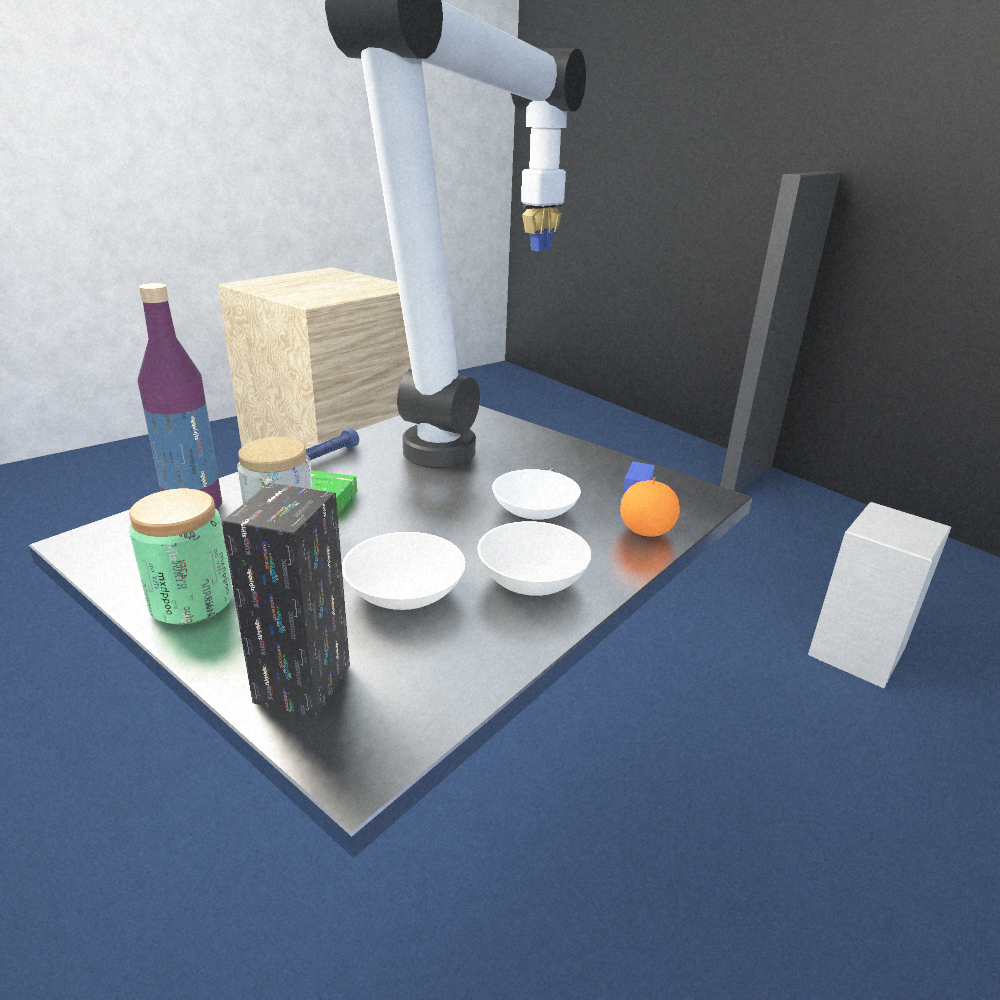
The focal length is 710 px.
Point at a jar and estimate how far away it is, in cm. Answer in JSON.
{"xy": [180, 555], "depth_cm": 72.7}
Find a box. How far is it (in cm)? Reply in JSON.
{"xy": [289, 595], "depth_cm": 59.7}
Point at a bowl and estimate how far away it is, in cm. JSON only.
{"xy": [403, 569], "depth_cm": 87.1}
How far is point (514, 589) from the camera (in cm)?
81.2
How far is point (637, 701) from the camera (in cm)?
187.4
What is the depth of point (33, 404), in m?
2.957
